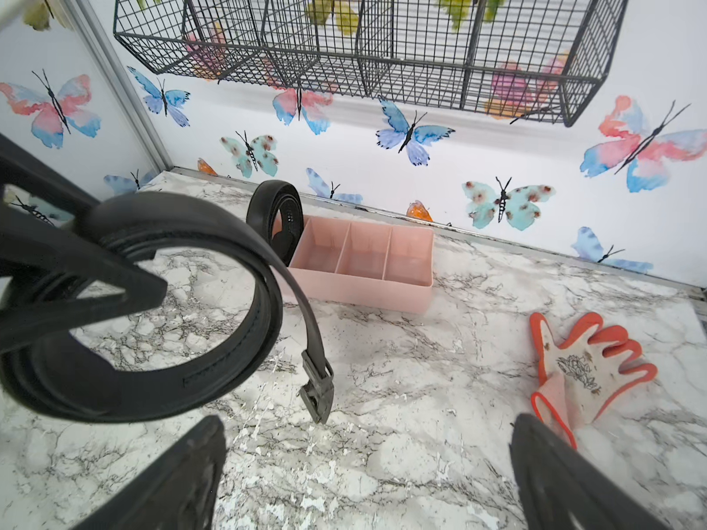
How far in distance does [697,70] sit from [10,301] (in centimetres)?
61.6

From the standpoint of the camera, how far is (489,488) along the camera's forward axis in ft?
1.08

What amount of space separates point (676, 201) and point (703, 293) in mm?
185

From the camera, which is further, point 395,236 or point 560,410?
point 395,236

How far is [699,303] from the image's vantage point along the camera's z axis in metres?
0.47

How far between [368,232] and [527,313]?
28.4cm

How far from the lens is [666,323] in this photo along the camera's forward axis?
0.44 m

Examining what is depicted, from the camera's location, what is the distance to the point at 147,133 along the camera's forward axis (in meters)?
0.71

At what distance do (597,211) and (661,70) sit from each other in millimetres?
196

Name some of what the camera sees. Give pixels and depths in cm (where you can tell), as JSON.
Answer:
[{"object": "coiled belt", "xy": [140, 394], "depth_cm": 19.0}, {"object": "dark buckle", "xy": [318, 394]}]

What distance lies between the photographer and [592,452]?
0.34 metres

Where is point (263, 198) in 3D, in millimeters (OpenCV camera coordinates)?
(-125, -87, 418)

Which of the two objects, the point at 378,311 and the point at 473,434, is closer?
the point at 473,434

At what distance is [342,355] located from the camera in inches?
17.05

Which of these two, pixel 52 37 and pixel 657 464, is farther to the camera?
pixel 52 37

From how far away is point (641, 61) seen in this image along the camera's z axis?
35.2 cm

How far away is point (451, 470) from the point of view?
34.1 cm

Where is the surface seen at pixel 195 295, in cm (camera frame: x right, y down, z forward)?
(-26.7, 4.8, 50.8)
